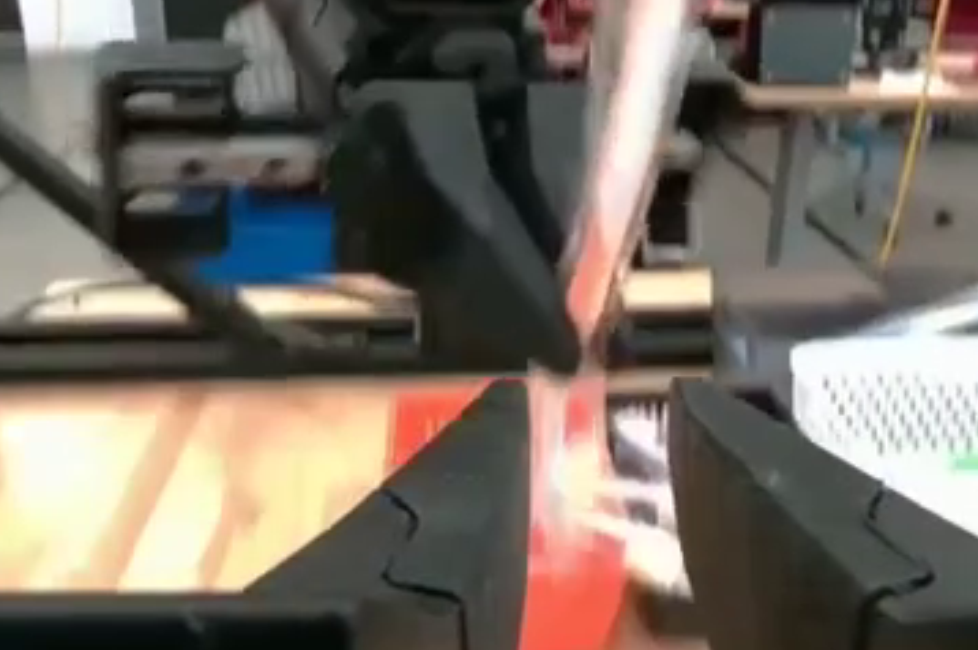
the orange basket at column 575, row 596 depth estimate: 37.5 centimeters
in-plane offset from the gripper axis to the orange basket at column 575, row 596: 1.7 centimeters to the right, then 21.0 centimeters down
